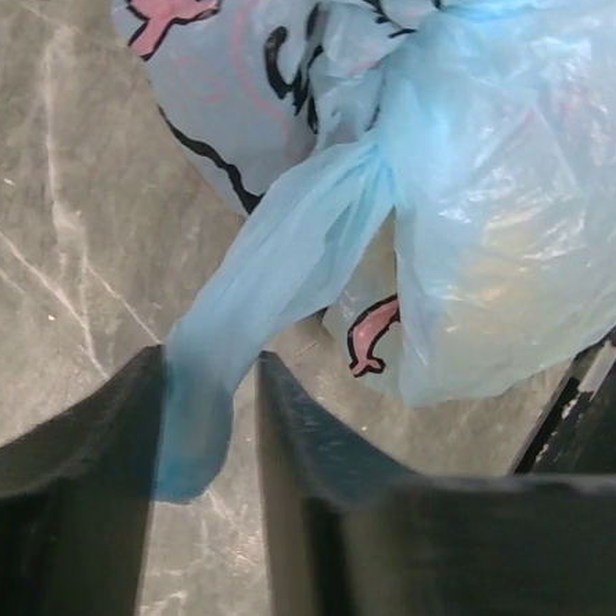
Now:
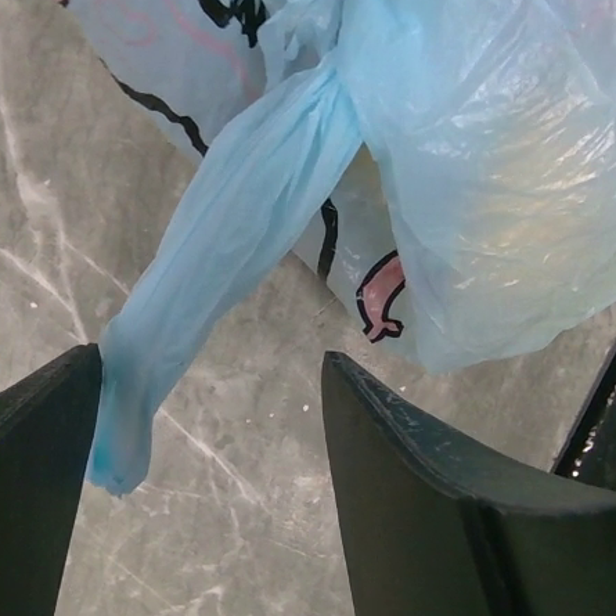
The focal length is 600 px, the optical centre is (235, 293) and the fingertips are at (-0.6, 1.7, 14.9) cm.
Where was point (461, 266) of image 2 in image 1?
[453, 313]
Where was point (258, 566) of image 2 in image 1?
[220, 576]
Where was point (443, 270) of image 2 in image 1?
[437, 315]
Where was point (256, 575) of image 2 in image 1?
[217, 584]
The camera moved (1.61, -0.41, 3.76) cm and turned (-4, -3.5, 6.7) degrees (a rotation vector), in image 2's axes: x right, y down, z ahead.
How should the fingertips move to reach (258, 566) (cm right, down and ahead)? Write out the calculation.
Same point in image 1: (220, 576)
Lens distortion: small
With the camera's turn undone = (220, 576) rotated by (4, 3.5, -6.7) degrees = (286, 525)
Parallax in y = 525 - 566 = -41 px
Pixels from centre = 525 - 293 = 232 px
Depth = (focal length · move down - pixels from centre · move ahead) / parallax = (600 · (-0.41) - 232 · 3.76) / (-41) = (-246 - 872.32) / (-41) = -1118.32 / (-41) = 27.3 cm
Right of the camera = (x - centre x) · depth / focal length = (258 - 235) · 27.3 / 600 = 1.0 cm
Down from the camera = (y - centre y) · depth / focal length = (566 - 293) · 27.3 / 600 = 12.4 cm
Offset = (right, down, depth) - fingertips = (1.0, 12.4, 27.3) - (-0.6, 1.7, 14.9) = (1.6, 10.7, 12.4) cm
Between the fingers? no
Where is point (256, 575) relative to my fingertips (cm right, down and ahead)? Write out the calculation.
Same point in image 1: (217, 584)
Lens distortion: small
With the camera's turn undone = (217, 584) rotated by (4, 3.5, -6.7) degrees = (284, 532)
Parallax in y = 532 - 575 = -43 px
Pixels from centre = 532 - 293 = 239 px
Depth = (focal length · move down - pixels from centre · move ahead) / parallax = (600 · (-0.41) - 239 · 3.76) / (-43) = (-246 - 898.64) / (-43) = -1144.64 / (-43) = 26.6 cm
Right of the camera ≈ 1.0 cm
Down from the camera ≈ 12.6 cm
Offset = (right, down, depth) - fingertips = (1.0, 12.6, 26.6) - (-0.6, 1.7, 14.9) = (1.6, 10.9, 11.7) cm
Between the fingers? no
